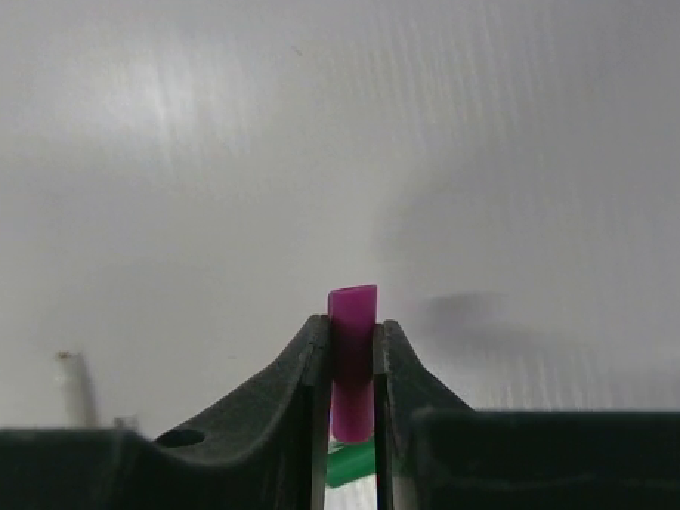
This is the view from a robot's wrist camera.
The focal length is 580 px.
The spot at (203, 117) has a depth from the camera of 19.5 centimeters.
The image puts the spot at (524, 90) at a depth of 16.6 centimeters.
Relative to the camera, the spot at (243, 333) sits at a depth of 19.9 centimeters.
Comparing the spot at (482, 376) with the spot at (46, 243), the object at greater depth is the spot at (46, 243).
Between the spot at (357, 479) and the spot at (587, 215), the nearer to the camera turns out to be the spot at (587, 215).
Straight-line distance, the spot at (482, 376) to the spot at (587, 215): 5.8 centimeters.
